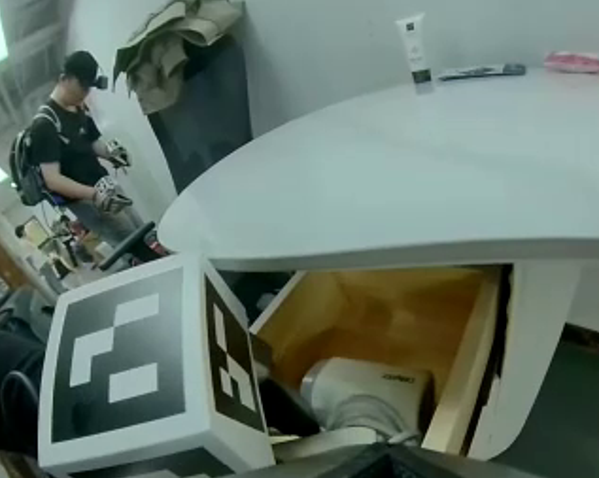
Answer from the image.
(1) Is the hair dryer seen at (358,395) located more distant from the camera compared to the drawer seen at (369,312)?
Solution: nope
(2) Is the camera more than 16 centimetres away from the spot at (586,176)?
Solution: nope
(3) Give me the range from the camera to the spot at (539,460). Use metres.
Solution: The depth is 0.400 metres.
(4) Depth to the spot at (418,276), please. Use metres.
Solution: It's about 0.287 metres away.
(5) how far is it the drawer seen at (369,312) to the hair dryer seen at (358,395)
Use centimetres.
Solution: About 15.9 centimetres.
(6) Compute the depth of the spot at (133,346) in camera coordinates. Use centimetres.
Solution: That's 8.9 centimetres.
